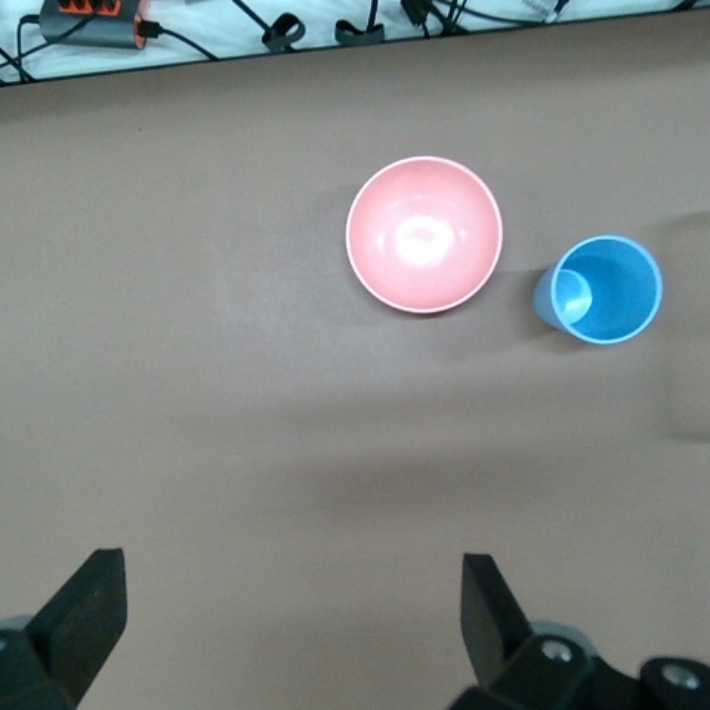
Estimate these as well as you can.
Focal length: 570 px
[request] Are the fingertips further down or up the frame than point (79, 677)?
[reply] up
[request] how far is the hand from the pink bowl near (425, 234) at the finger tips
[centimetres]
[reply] around 42.7 cm
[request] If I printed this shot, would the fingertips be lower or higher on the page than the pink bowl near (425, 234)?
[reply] lower
